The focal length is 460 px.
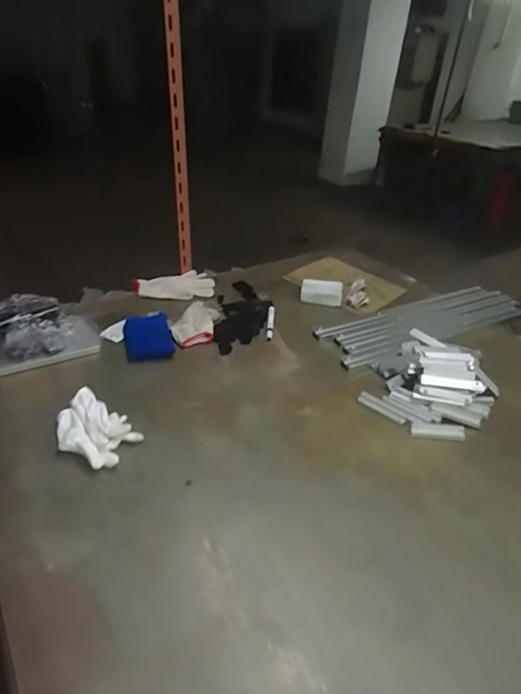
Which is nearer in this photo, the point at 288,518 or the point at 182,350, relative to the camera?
the point at 288,518

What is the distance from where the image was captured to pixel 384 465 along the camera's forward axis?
79.8cm

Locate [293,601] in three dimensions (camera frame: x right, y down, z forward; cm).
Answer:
(4.3, 33.1, 59.8)

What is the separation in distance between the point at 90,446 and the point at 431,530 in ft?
1.802

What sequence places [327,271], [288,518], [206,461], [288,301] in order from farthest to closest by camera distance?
[327,271], [288,301], [206,461], [288,518]

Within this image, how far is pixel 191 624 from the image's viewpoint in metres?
0.563

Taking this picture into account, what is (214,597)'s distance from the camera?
593 mm

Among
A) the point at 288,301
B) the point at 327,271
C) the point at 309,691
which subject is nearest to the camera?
the point at 309,691

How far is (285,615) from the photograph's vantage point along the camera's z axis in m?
0.583

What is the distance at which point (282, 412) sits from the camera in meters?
0.888

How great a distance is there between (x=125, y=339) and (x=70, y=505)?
0.478 m

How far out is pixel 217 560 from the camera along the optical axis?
63.4cm

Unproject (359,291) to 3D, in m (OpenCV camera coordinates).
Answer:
(0.274, -0.152, 1.265)

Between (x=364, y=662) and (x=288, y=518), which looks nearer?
(x=364, y=662)

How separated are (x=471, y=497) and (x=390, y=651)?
0.288m

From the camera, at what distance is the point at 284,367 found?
1.016 meters

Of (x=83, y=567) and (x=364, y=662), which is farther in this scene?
(x=83, y=567)

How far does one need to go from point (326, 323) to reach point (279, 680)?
792 mm

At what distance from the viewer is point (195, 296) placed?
1246 millimetres

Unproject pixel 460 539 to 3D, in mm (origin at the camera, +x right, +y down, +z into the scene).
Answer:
(294, 284, 677)

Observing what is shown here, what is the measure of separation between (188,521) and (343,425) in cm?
34.8

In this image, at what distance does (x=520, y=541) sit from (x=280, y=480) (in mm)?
365

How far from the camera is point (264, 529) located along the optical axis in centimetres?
68.3
